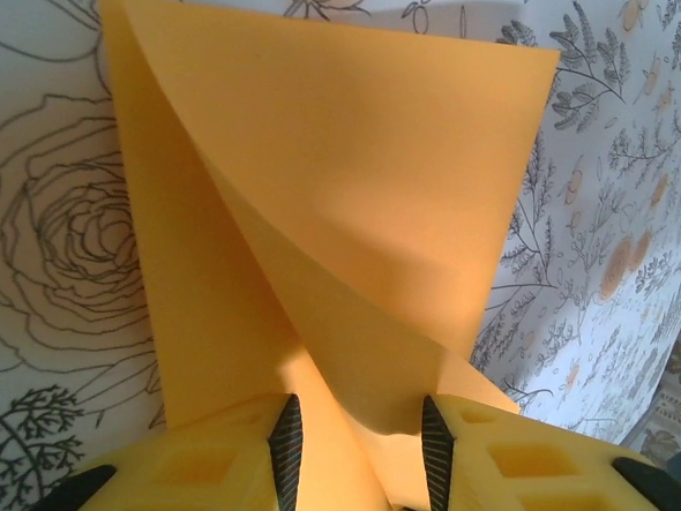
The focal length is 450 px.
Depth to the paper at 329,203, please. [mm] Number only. 85
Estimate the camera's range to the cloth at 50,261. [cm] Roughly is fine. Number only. 6
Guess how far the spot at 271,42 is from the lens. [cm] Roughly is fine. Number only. 7
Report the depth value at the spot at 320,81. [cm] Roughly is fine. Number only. 8
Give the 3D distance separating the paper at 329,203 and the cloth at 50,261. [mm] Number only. 45
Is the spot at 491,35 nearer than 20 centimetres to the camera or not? Yes.
